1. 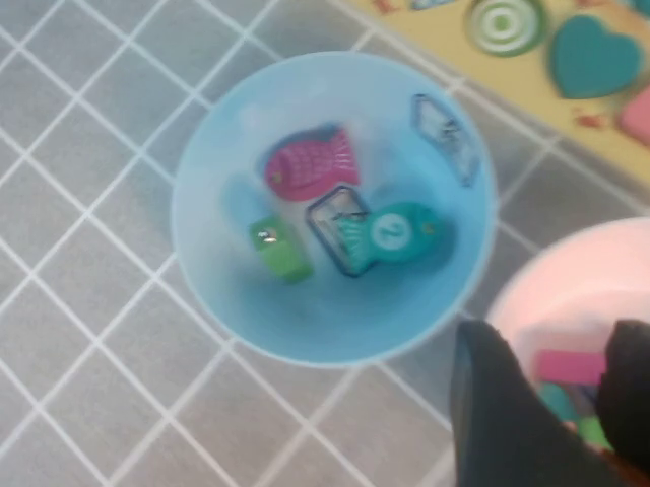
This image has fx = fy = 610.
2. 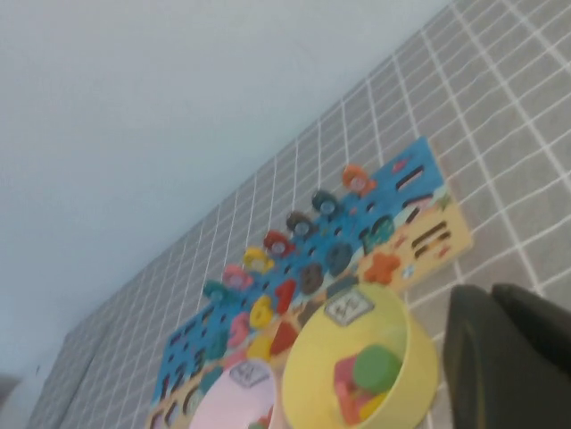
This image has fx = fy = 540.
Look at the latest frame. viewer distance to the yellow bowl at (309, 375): 42 cm.
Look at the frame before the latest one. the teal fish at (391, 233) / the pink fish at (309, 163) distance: 5 cm.
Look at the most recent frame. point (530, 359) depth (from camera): 8 cm.
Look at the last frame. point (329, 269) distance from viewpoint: 51 cm.
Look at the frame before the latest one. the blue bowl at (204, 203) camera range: 26 cm.
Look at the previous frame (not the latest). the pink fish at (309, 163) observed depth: 27 cm.
